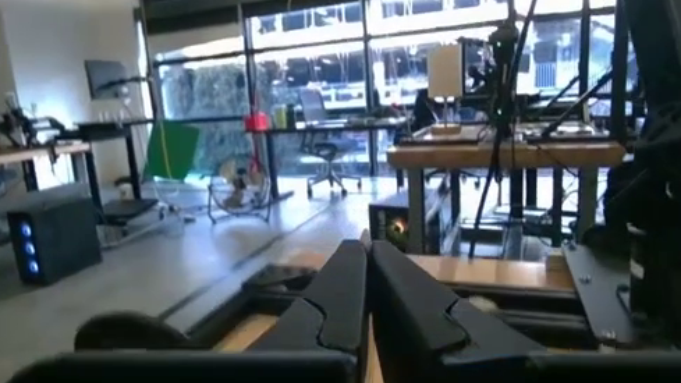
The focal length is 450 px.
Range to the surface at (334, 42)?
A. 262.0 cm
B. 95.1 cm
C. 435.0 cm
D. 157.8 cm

C

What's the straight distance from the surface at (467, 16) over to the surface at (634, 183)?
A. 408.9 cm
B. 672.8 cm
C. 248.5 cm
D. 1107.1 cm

A

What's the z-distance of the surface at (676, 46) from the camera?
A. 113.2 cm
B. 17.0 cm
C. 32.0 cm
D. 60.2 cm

C

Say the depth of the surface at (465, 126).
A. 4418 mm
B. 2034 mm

B

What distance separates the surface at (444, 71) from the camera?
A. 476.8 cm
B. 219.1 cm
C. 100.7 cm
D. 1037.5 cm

B

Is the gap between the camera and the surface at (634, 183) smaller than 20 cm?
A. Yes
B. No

B

